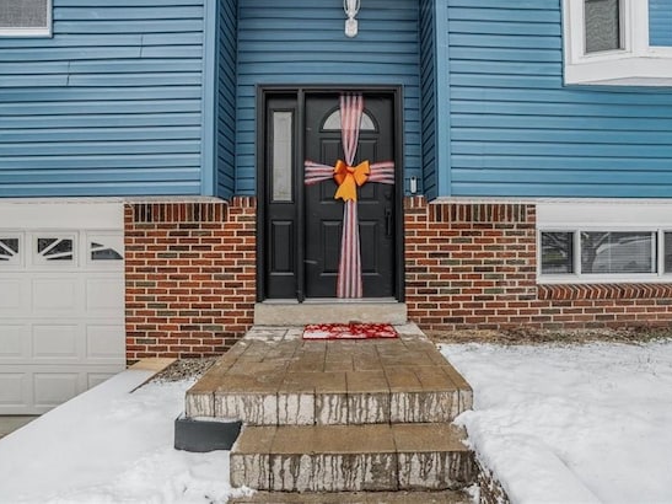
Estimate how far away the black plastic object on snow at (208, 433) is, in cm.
211.1
